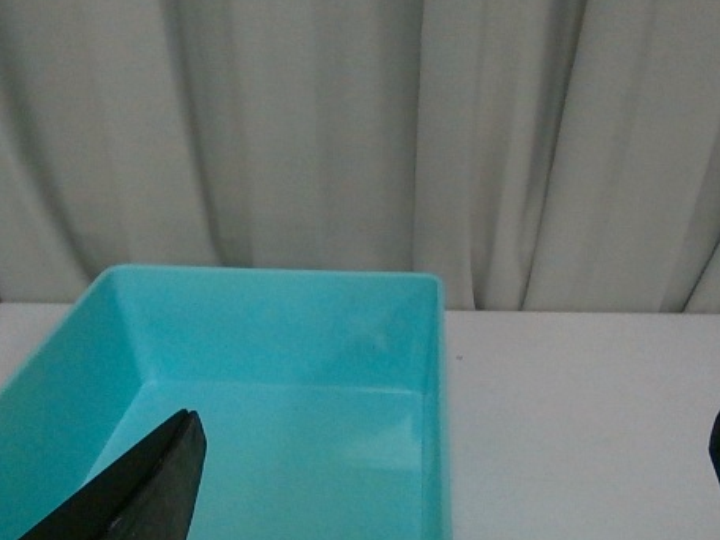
farther-by the surface at (648, 221) vs the surface at (68, 515)	17 in.
camera depth of the surface at (139, 15)	18 in.
the surface at (322, 340) camera depth	19 in.
the surface at (378, 393) depth	19 in.
the surface at (250, 109) distance from the surface at (648, 221)	13 in.
